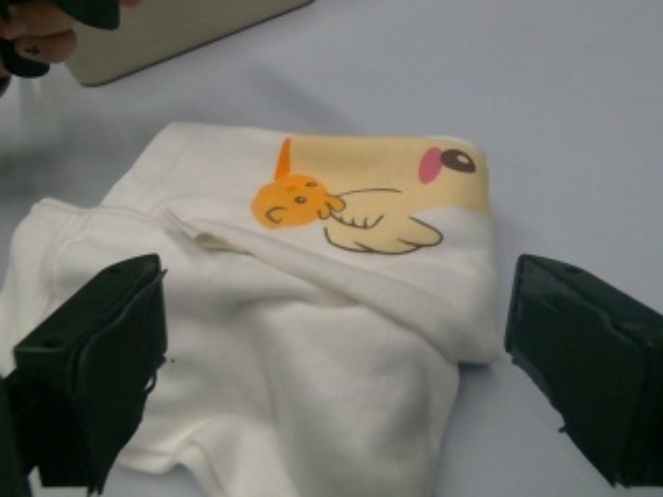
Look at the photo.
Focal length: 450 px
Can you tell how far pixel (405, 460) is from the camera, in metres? Approx. 0.124 metres.
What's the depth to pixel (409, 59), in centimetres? Approx. 32.1 centimetres.
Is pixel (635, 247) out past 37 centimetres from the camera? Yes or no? No.
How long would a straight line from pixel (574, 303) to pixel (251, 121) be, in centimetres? Approx. 25.2 centimetres.
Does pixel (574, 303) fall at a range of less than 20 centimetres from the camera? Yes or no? Yes.
